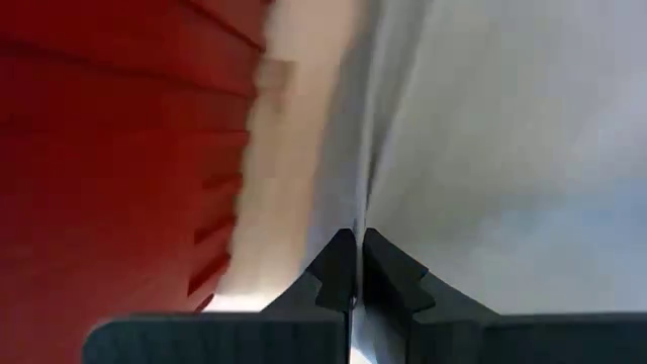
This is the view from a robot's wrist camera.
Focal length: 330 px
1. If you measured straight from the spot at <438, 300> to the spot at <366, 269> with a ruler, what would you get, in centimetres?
2.9 centimetres
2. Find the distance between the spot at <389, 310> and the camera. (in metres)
0.069 metres
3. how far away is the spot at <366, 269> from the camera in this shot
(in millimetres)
88 millimetres
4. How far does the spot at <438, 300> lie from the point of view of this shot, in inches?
2.4 inches
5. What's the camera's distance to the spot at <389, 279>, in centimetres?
7.0 centimetres
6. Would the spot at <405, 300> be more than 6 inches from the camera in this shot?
nope
